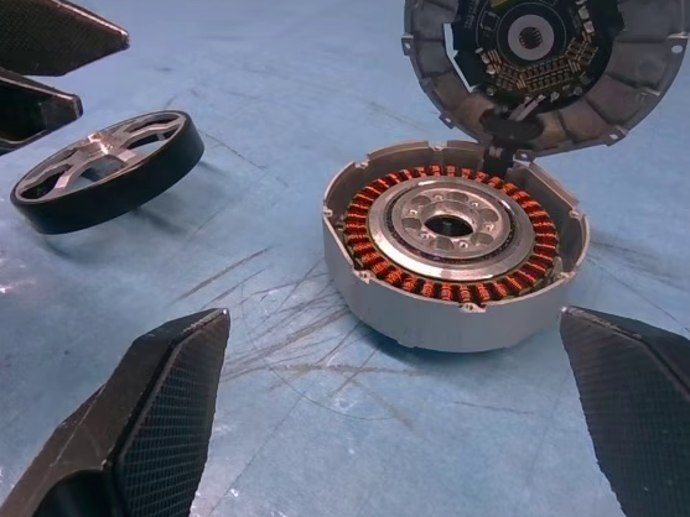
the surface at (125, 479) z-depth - 5.9 cm
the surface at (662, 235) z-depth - 21.7 cm
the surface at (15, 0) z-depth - 16.8 cm
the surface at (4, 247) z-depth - 21.3 cm
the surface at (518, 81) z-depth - 18.1 cm
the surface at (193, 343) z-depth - 8.1 cm
